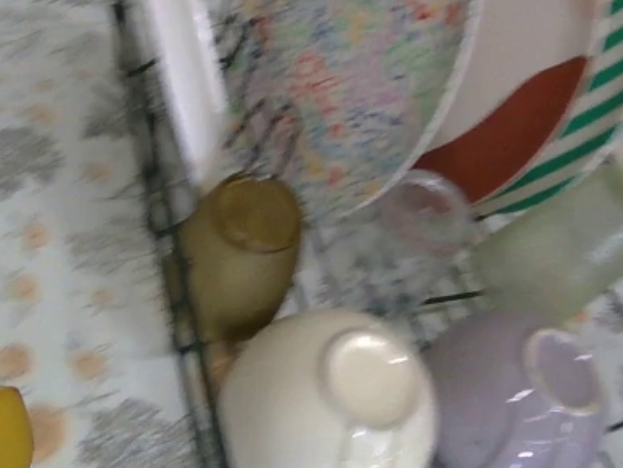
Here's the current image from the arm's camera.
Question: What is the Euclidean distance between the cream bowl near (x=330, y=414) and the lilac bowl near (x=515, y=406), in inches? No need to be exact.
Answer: Roughly 4 in in a straight line.

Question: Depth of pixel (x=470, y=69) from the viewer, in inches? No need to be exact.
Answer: Maybe 16 in.

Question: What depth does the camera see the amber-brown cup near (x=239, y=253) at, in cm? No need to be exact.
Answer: Approximately 30 cm.

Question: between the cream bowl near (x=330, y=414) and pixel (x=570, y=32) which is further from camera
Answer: Pixel (x=570, y=32) is the farther one.

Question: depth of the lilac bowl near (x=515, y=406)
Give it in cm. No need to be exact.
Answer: Maybe 34 cm.

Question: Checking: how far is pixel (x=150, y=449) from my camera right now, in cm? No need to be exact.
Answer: The camera is 33 cm from pixel (x=150, y=449).

